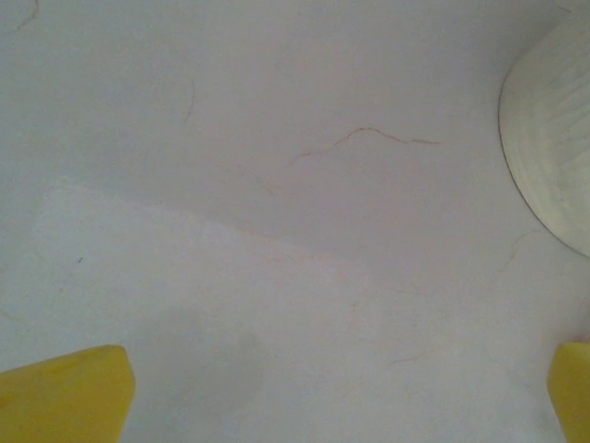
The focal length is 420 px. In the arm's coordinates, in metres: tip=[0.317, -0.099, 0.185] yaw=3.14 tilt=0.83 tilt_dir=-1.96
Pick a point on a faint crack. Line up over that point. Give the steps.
Faint crack: pixel (37, 4)
Where the gripper would land: (231, 351)
Error right in the image ≈ -0.131 m
Error up in the image ≈ 0.203 m
Image right, in the arm's axes = (cos(yaw), sin(yaw)) = (cos(3.14), sin(3.14)) = (-1.000, 0.002)
Image up, in the arm's axes = (-sin(yaw), cos(yaw)) = (-0.002, -1.000)
Move = error right × image right + error up × image up = -0.131 × (-1.000, 0.002) + 0.203 × (-0.002, -1.000) = (0.131, -0.203) m
Target = tip + move = (0.317, -0.099) + (0.131, -0.203) = (0.448, -0.302) m
Distance to move = √(0.131² + (-0.203)²) = 0.242 m
Lined up already (within 0.02 m)? 0.242 ≥ 0.02, so no
